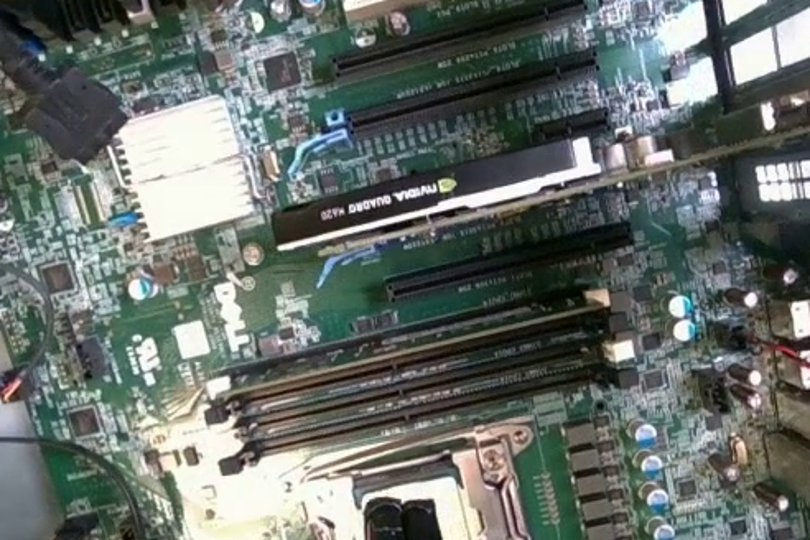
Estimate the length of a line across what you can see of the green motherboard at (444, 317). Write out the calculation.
Physical size: about 29.2 cm
Edge pixels: (21, 401), (753, 256)
Size in pixels = sqrt((753 - 21)^2 + (401 - 256)^2) = 746 px
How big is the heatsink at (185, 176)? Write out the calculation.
Physical size: about 4.4 cm
Edge pixels: (164, 111), (203, 228)
Size in pixels = sqrt((203 - 164)^2 + (228 - 111)^2) = 123 px
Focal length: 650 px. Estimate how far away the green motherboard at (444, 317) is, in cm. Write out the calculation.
Depth = focal length * physical size / size in pixels = 650 * 29.2 / 746 = 25.4 cm
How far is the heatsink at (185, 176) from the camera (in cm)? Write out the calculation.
Depth = focal length * physical size / size in pixels = 650 * 4.4 / 123 = 23.3 cm
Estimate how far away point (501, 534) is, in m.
0.26
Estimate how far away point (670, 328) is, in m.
0.24
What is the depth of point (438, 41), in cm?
22.6
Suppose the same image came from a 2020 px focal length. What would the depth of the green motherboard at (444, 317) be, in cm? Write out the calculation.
Depth = focal length * physical size / size in pixels = 2020 * 29.2 / 746 = 79.1 cm
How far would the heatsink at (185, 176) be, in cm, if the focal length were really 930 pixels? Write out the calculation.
Depth = focal length * physical size / size in pixels = 930 * 4.4 / 123 = 33.3 cm
